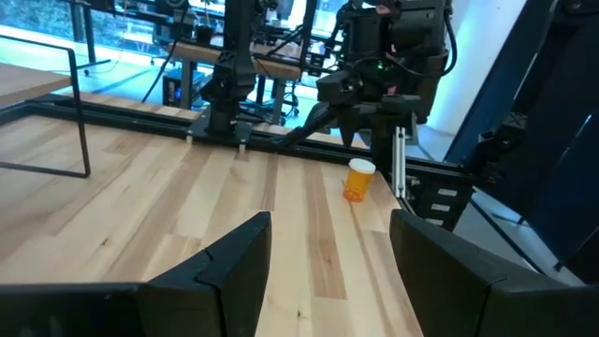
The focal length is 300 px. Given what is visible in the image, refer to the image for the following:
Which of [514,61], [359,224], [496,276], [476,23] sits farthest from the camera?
[476,23]

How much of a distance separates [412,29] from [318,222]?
309mm

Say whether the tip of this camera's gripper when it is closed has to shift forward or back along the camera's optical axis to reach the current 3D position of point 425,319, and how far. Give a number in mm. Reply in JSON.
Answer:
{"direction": "back", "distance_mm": 27}

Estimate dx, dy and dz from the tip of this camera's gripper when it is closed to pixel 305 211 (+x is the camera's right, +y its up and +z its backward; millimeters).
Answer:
(-5, -44, -374)

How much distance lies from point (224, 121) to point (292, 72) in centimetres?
125.7

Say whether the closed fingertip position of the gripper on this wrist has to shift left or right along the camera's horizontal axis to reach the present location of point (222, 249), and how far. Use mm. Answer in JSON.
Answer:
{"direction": "left", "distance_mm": 30}

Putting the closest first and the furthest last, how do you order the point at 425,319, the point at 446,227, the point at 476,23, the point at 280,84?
the point at 425,319, the point at 446,227, the point at 280,84, the point at 476,23

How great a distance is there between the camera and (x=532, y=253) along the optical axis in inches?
85.75

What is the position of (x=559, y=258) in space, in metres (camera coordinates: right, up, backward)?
(1.804, -0.616, -2.108)

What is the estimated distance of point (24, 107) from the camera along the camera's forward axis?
582 mm

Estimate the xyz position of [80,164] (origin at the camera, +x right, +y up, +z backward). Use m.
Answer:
(-0.351, 0.011, -0.473)

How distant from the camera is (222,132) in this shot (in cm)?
63.5

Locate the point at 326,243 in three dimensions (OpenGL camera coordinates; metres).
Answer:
(0.033, -0.101, -0.422)

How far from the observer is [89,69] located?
11.317 feet

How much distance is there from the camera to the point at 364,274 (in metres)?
0.382

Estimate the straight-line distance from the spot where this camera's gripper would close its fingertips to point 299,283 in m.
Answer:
0.263

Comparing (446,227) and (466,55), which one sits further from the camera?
(466,55)

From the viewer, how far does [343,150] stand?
0.710 m

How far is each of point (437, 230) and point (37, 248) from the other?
15.75 inches

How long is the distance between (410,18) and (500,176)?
0.473m

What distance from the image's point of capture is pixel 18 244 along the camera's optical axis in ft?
1.039

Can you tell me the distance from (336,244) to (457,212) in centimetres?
45.4

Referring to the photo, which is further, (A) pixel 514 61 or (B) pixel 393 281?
(A) pixel 514 61

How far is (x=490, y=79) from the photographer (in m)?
2.825

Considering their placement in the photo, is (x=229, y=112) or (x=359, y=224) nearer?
(x=359, y=224)

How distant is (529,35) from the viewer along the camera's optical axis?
251.1 centimetres

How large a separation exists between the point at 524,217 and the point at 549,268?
51.7cm
